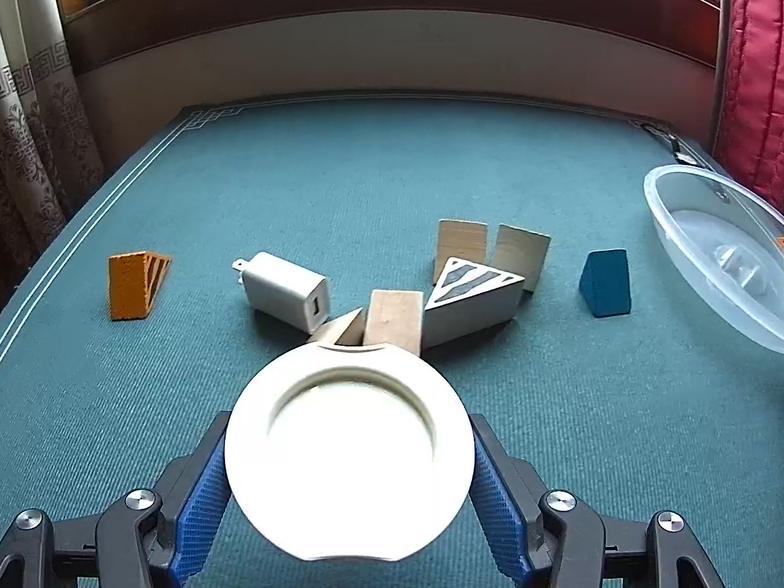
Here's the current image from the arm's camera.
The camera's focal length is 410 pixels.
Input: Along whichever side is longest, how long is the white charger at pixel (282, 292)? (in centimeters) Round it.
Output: About 6 cm
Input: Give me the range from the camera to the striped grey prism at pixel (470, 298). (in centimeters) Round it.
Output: About 18 cm
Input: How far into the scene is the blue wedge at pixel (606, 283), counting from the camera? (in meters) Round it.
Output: About 0.20 m
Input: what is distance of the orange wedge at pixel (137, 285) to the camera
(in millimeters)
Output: About 229 mm
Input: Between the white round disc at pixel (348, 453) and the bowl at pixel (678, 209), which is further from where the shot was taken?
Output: The bowl
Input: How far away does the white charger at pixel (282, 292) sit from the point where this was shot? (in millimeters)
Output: About 198 mm
